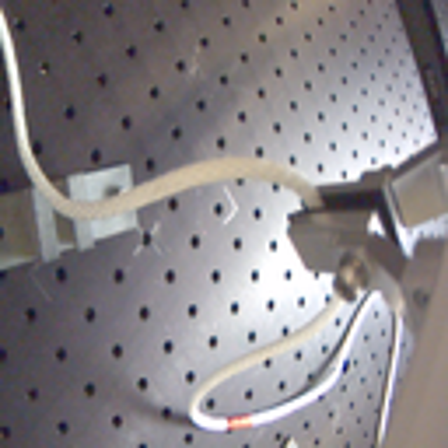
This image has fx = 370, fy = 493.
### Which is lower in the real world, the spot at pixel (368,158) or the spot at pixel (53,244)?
the spot at pixel (368,158)

